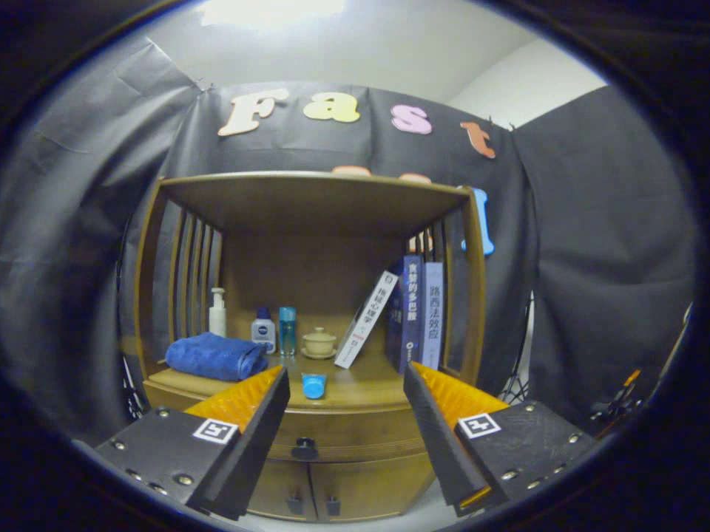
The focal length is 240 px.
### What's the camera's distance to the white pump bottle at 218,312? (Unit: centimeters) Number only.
51.1

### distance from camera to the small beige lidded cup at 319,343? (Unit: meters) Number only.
0.533

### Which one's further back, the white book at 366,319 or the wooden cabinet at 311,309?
wooden cabinet

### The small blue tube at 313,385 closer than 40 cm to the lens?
Yep.

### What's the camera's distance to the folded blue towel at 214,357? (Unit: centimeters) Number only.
33.0

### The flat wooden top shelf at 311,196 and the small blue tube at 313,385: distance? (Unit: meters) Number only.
0.370

